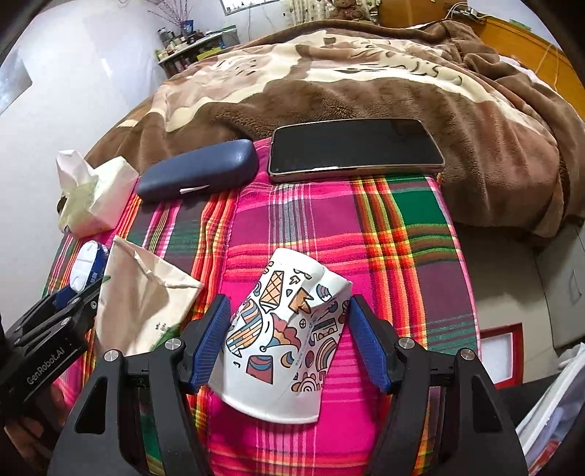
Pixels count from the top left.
camera depth of the crumpled printed paper cup seen at [289, 329] (centimetres): 9.3
depth at the spot at [284, 234] (centimetres): 15.6
farther object (the spot at [207, 215] | the spot at [131, 107]): spot at [131, 107]
the spot at [373, 241] camera range (centimetres): 13.8
camera-to-spot at [233, 93] distance (centimetres): 45.8
estimated depth of the spot at [458, 288] (centimetres): 10.8
